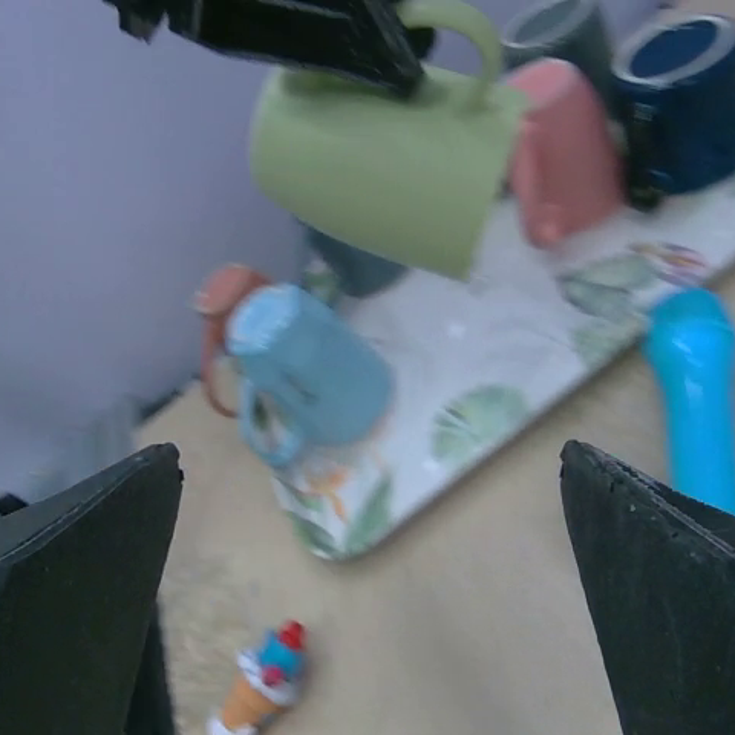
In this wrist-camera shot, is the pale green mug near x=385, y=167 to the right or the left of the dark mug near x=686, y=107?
left

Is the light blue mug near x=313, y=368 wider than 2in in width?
Yes

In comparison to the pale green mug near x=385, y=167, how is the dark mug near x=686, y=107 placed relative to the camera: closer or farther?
farther

